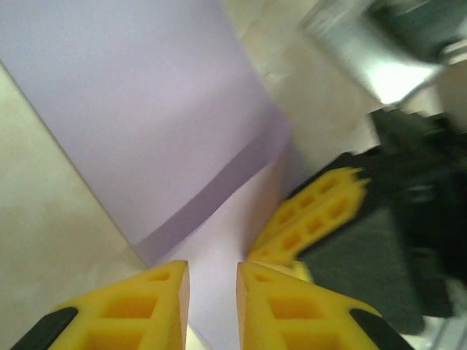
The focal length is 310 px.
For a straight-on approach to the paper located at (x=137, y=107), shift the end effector 0.031 metres to the left and 0.037 metres up.
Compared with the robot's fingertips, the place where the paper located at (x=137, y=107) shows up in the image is higher.
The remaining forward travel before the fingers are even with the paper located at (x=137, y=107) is 0.055 metres.
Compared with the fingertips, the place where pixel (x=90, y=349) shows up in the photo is lower.
